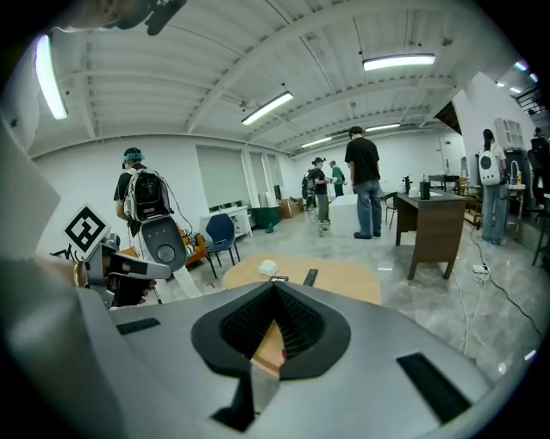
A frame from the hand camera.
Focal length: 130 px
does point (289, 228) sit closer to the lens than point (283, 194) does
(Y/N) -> Y.
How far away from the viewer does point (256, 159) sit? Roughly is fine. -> 4.5 m.
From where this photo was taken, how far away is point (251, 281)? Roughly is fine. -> 0.8 m.
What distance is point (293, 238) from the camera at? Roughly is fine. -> 2.6 m.
